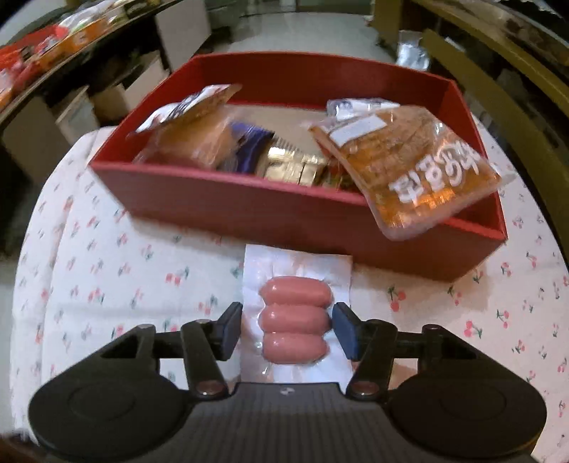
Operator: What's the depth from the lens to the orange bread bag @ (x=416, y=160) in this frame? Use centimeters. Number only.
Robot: 11.4
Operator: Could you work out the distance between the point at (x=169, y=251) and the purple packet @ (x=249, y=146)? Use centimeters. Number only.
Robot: 11.1
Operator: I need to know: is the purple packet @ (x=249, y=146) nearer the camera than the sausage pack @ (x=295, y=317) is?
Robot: nope
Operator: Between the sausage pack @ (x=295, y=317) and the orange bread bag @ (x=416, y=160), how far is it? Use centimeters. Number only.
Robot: 10.3
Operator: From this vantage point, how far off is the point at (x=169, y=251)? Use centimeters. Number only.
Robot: 19.7
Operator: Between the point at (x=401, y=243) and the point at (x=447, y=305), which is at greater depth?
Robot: point at (x=447, y=305)
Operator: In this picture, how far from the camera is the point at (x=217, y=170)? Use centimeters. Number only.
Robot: 18.8
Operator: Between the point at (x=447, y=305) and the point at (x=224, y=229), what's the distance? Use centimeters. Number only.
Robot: 17.2
